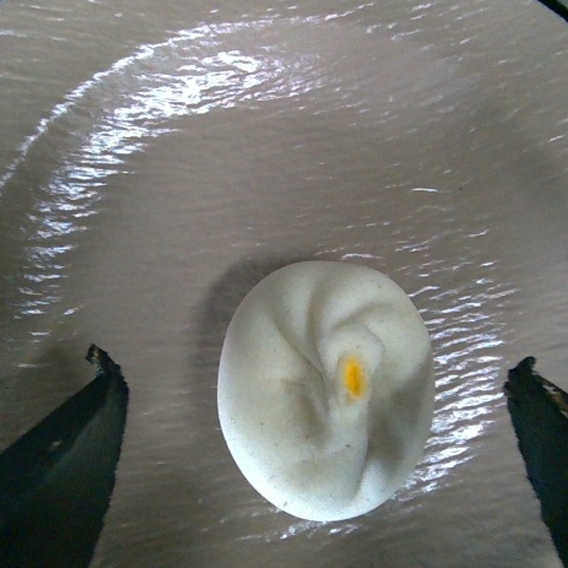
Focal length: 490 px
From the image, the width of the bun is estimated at 4.7cm.
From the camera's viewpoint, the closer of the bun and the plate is the bun.
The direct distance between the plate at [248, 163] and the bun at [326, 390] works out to 6.2cm.
